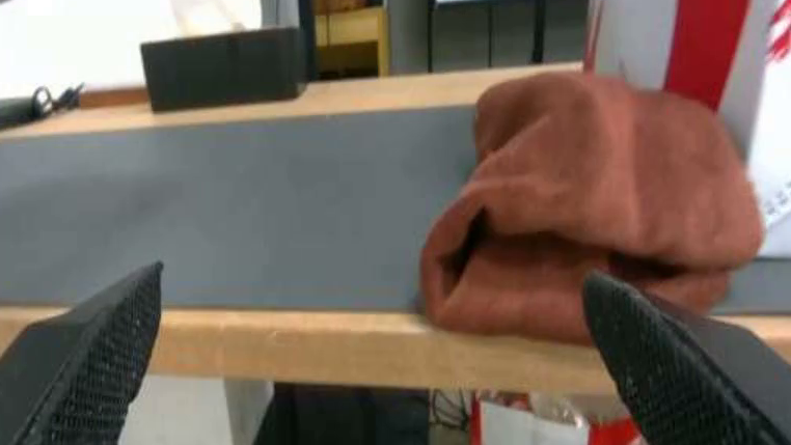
Input: In the real world, how wide is the towel near (596, 195)?
Output: Maybe 4.5 inches.
